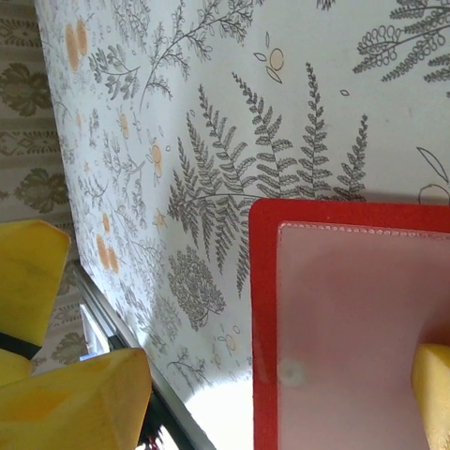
Query: What's the spacing between the jaw tips and the red card holder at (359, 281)?
Result: The red card holder is 3.1 centimeters away.
